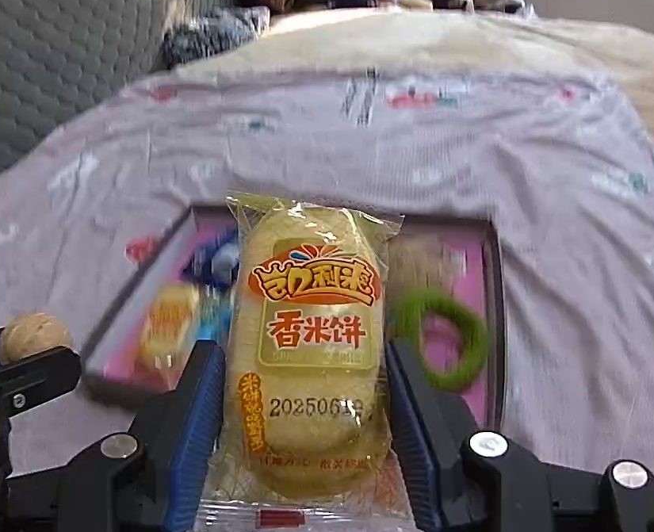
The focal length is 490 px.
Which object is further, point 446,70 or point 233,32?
point 233,32

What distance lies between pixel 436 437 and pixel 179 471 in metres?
0.04

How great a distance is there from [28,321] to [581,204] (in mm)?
497

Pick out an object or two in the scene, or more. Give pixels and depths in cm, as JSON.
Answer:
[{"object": "yellow rice-cracker packet", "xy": [311, 347], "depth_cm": 11.0}, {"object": "walnut", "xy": [35, 337], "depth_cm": 17.2}]

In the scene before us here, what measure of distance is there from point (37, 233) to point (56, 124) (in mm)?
467

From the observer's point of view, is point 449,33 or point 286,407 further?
point 449,33

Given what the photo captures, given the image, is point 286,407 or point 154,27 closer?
point 286,407

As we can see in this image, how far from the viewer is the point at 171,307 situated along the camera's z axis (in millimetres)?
373

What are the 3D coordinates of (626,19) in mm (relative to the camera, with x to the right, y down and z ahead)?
(1723, -1344, 2110)

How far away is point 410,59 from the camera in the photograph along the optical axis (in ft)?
3.17

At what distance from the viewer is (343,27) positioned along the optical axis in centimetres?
130.1

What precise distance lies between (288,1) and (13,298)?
4.990 feet

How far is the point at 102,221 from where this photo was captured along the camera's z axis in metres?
0.53

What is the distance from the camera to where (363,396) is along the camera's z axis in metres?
0.10

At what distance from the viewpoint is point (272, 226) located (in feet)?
0.45

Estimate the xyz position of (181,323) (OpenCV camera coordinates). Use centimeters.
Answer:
(-10.9, 4.5, 35.7)

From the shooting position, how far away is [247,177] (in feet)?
1.85

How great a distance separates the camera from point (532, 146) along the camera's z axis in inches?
22.15
